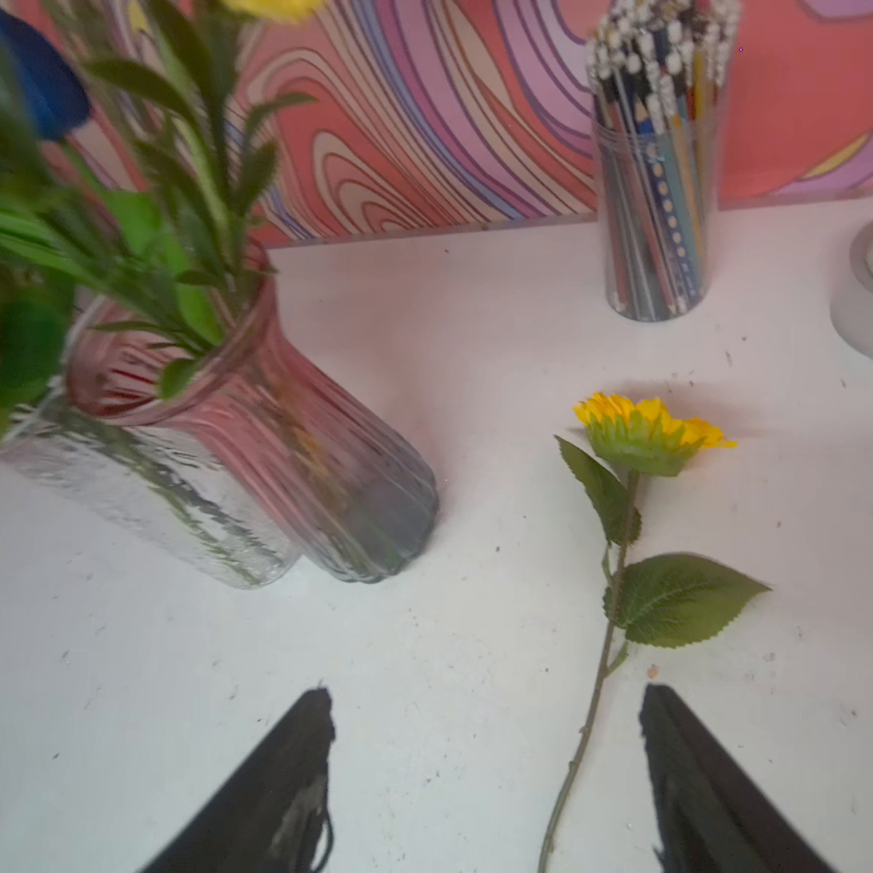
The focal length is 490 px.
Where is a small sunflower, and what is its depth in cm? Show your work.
Location: (638, 438)
Endpoints: (641, 472), (662, 403)
Apparent span = √((662 − 641)² + (472 − 403)²) = 72 px
Real span ≈ 4.3 cm
Depth = focal length × real span / apparent span = 490 × 4.3 / 72 = 29.3 cm
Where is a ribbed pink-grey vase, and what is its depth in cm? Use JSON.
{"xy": [337, 477], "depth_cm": 28.9}
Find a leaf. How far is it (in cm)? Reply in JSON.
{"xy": [682, 595], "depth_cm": 28.6}
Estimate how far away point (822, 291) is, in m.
0.386
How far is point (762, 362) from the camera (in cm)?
36.8
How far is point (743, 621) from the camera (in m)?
0.289
